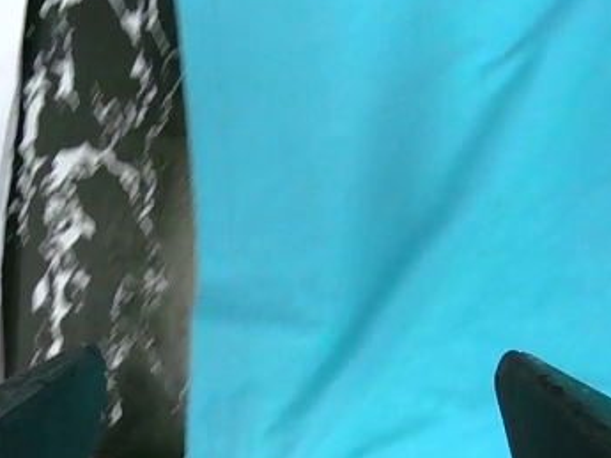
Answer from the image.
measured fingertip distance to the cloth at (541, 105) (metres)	0.213
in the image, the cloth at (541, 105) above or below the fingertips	above
